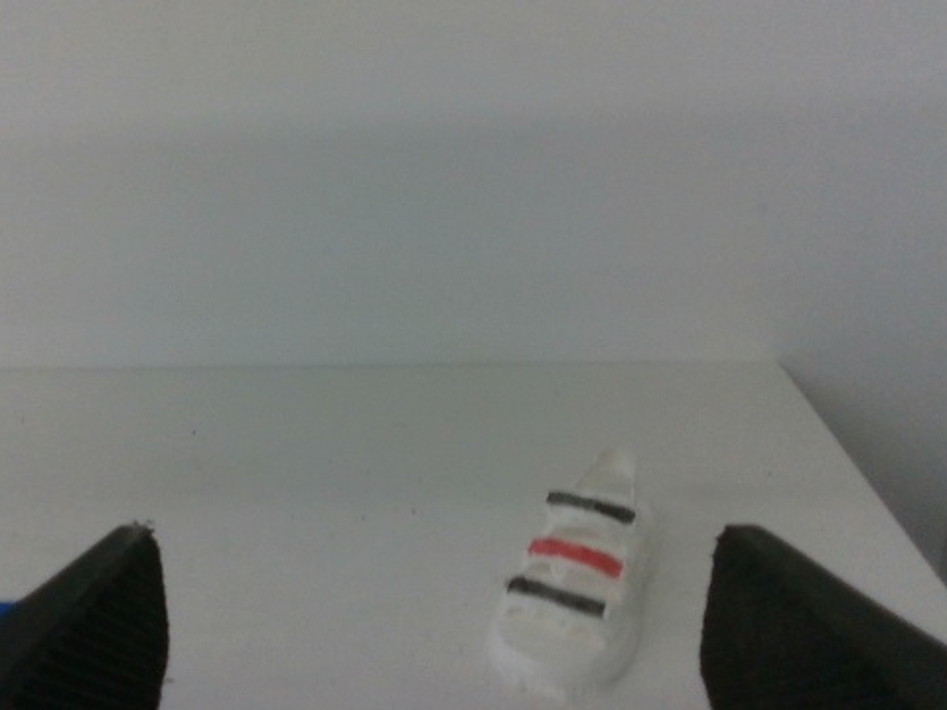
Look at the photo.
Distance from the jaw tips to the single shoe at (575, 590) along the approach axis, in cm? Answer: 20.3
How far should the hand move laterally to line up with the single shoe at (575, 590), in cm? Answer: right by 6.9
